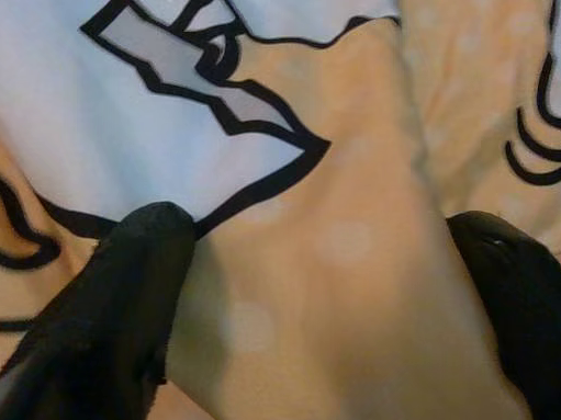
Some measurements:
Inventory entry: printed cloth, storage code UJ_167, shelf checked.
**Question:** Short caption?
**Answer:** Black gripper fingers at patterned fabric

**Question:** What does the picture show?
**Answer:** Two black gripper fingers are over a yellowish-tan fabric with pale dots and white shapes outlined in black.

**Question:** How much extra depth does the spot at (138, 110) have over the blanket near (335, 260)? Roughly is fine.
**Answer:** That's about 0.02 m.

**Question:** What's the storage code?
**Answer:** The storage code is UJ_167.

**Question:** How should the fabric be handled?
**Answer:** Pinch a fold gently and lift slowly so it doesn't snag or slip.

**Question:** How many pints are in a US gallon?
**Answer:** 8 pints

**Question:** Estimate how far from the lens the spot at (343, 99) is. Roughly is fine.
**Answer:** Roughly 0.13 m from the viewpoint.

